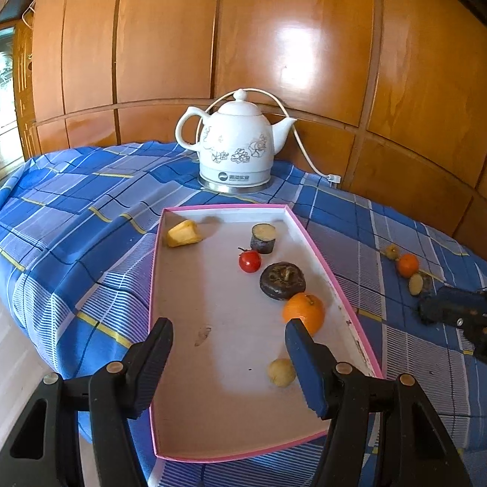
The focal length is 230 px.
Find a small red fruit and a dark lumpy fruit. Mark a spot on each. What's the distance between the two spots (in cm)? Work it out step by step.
Small red fruit: pixel (249, 261), depth ≈ 25.7 cm
Dark lumpy fruit: pixel (283, 280), depth ≈ 23.1 cm
Difference in the image plane ≈ 3.8 cm
Depth difference = 25.7 − 23.1 = 2.6 cm
Distance = √(difference in the image plane² + depth difference²) = √(3.8² + 2.6²) = 4.6 cm
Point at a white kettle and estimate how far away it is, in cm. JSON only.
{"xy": [237, 146], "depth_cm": 36.4}
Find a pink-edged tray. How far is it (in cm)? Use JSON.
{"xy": [216, 406], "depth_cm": 15.8}
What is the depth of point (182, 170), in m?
0.481
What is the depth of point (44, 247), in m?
0.278
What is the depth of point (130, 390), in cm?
6.4
